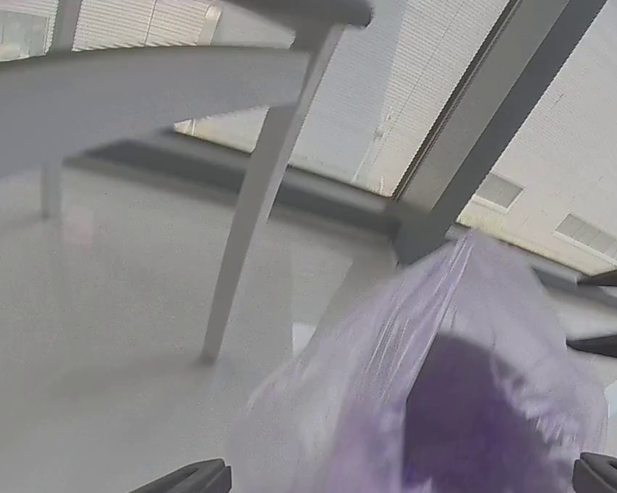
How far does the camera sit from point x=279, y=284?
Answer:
Close to 633mm.
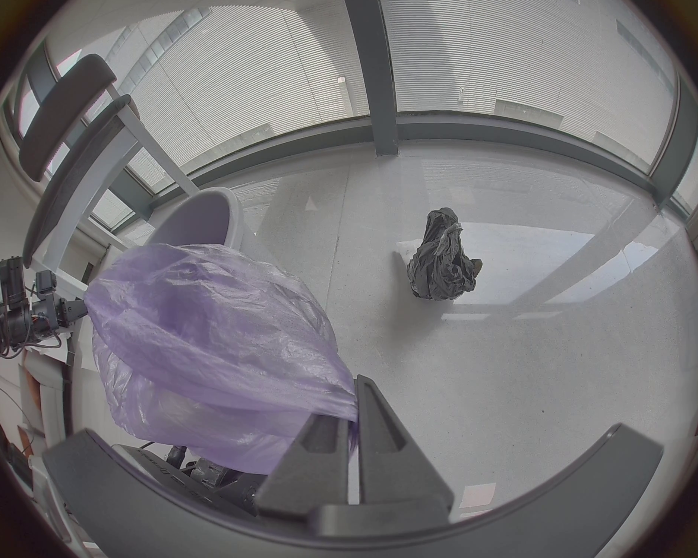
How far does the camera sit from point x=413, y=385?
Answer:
Close to 254mm.
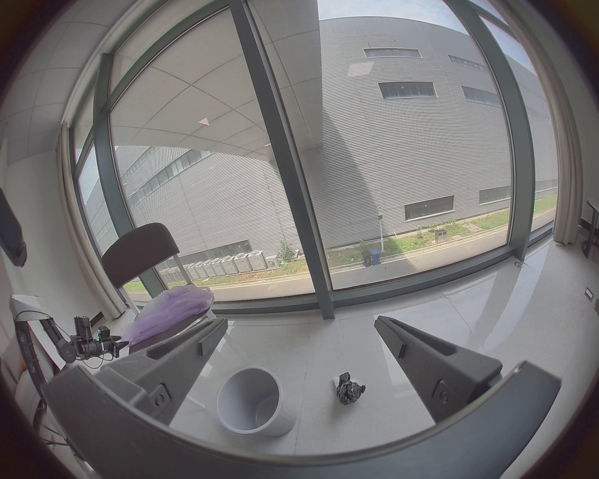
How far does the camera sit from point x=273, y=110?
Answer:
Close to 485mm.
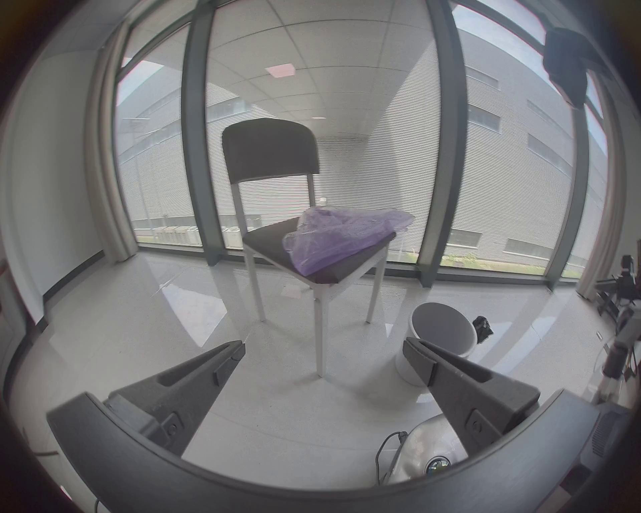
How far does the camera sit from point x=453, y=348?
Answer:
Close to 465mm.
